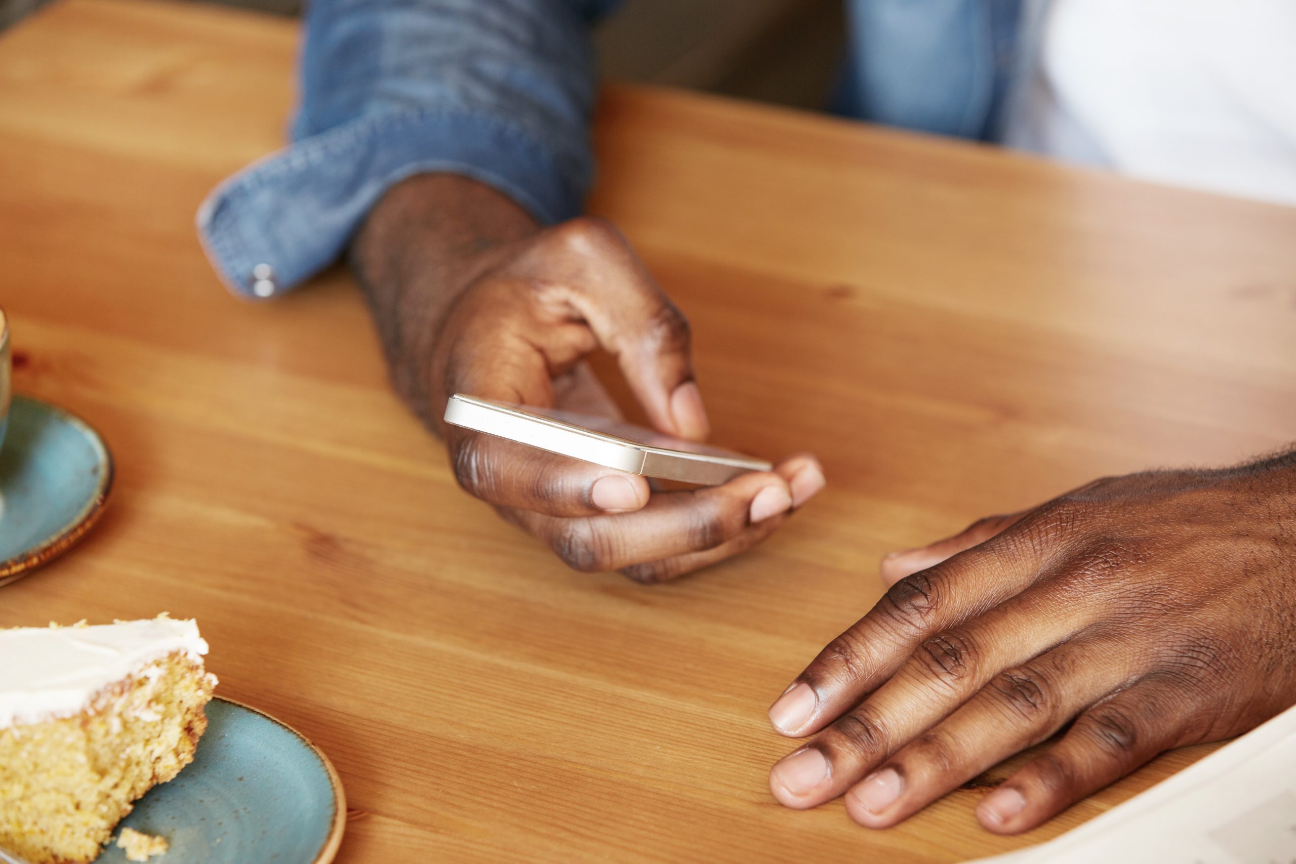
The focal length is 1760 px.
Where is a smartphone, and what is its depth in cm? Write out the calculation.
Location: (602, 442)
Opposite edges: (446, 408), (770, 468)
Size in the image = √((770 − 446)² + (468 − 408)²) = 330 px
Real size ≈ 11.1 cm
Depth = focal length × real size ÷ size in the image = 1760 × 11.1 ÷ 330 = 59.2 cm
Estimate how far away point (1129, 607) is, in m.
0.603
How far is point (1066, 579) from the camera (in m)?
0.608
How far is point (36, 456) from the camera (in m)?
0.686
